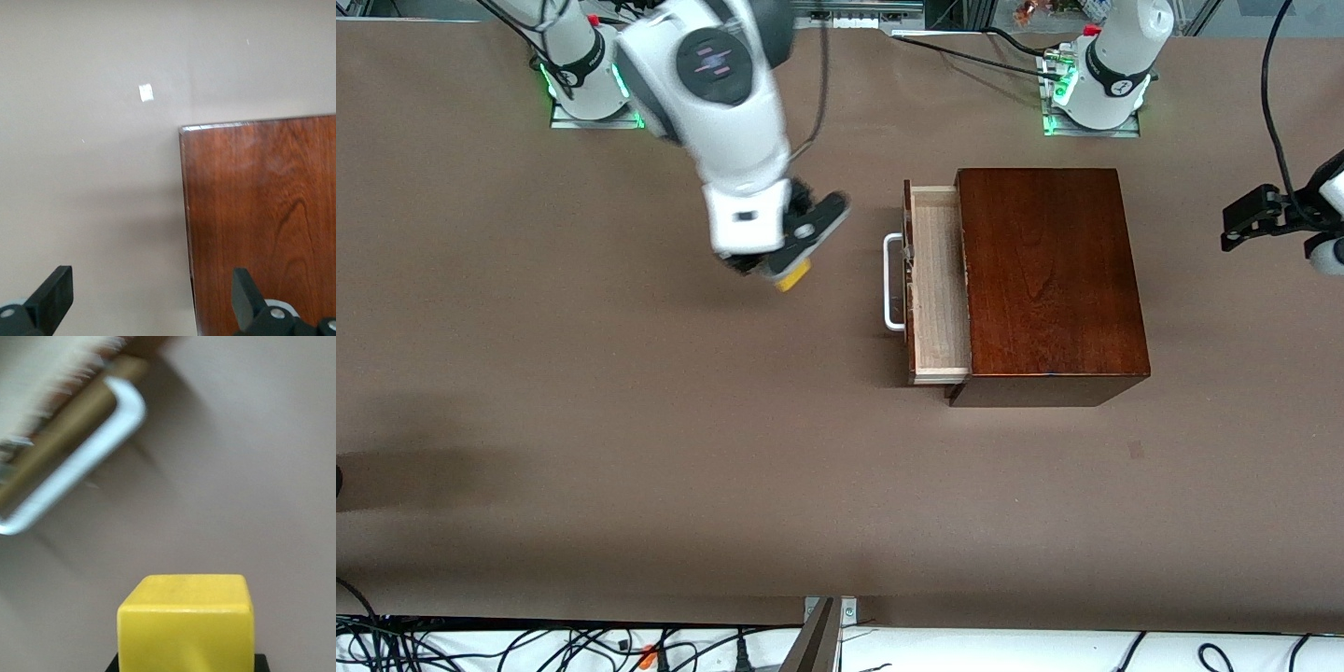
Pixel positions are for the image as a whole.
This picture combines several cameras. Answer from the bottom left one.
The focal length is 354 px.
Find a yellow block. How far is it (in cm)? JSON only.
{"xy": [185, 647], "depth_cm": 13.2}
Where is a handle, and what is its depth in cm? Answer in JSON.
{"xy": [69, 461], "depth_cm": 29.3}
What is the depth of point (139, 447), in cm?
43.2
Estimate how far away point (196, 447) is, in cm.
43.0
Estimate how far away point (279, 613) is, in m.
0.454
